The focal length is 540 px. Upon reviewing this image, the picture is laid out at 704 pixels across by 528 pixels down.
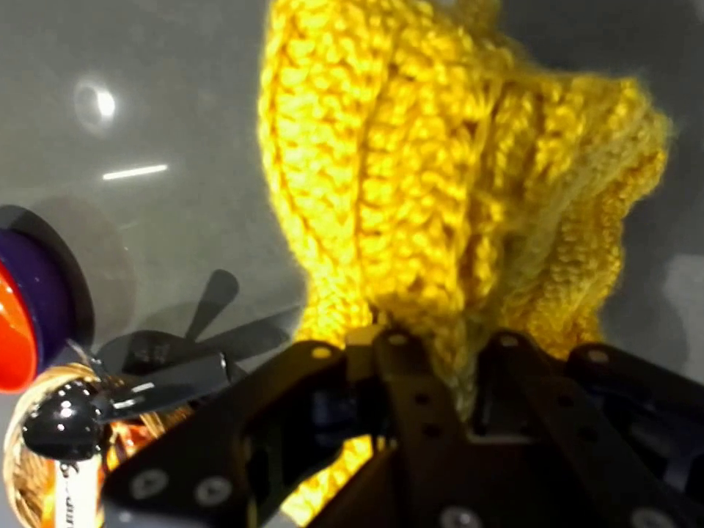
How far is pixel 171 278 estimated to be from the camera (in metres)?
0.367

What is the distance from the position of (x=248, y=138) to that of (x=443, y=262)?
0.659 ft

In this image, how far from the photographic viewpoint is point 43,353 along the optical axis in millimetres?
390

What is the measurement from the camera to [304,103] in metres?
0.135

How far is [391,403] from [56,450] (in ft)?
1.202

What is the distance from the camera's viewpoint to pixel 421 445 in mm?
86

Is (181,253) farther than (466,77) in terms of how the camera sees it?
Yes

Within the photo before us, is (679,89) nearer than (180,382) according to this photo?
Yes

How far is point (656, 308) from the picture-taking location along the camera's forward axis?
24.0 centimetres

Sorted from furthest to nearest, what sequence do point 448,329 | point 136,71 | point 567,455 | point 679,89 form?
point 136,71 > point 679,89 > point 448,329 > point 567,455

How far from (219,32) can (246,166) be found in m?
0.073

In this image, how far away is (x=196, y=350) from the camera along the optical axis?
0.381m

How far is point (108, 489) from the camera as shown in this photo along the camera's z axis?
0.258 ft

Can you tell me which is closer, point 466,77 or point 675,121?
point 466,77

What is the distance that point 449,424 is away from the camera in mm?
92

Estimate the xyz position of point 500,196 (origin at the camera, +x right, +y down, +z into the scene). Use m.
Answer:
(0.036, -0.016, 0.131)

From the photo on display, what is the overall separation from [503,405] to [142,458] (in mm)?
71

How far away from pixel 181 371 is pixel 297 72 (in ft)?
0.662

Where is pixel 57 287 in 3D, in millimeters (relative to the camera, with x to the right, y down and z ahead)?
(-229, 19, 409)

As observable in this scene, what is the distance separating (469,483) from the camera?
0.076m

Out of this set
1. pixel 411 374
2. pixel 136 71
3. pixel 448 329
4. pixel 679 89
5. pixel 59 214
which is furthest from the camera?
pixel 59 214

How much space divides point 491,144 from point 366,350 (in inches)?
2.27

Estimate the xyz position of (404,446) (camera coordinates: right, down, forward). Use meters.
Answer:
(0.008, 0.029, 0.085)
